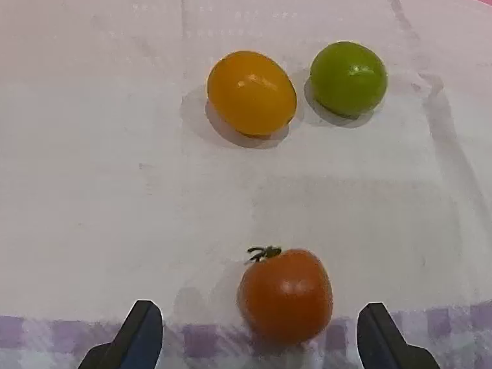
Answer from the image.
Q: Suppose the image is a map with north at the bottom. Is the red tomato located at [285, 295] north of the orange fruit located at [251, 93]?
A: Yes
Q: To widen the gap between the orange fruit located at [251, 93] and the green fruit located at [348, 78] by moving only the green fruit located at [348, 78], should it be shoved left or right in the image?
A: Right
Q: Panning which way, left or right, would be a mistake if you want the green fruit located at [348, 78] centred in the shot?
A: Left
